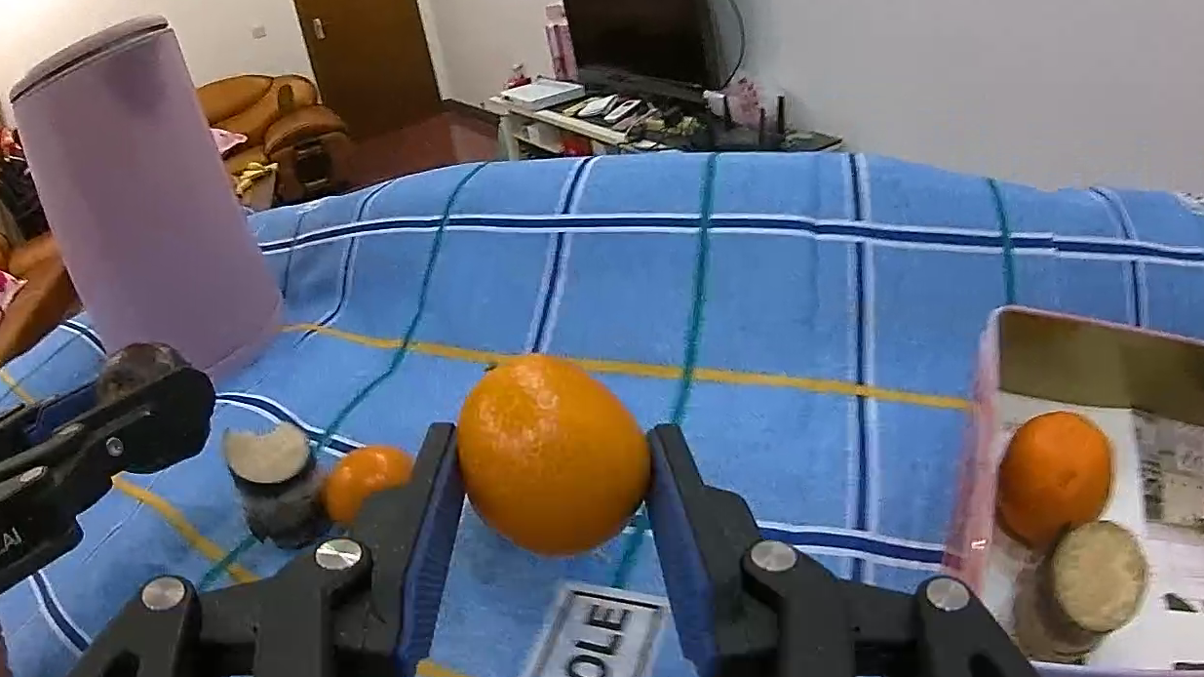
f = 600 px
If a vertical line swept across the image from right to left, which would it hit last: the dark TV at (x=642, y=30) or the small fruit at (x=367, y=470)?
The small fruit.
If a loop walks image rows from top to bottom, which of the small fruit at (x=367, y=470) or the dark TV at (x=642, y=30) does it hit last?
The small fruit.
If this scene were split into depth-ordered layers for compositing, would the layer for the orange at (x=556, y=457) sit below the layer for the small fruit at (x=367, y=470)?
No.
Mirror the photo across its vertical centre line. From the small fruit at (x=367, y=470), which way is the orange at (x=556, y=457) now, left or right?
Left.
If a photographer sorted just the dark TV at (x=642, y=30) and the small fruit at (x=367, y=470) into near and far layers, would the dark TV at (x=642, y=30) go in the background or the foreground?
The background.
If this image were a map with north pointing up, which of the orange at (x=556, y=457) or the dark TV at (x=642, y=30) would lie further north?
The dark TV.
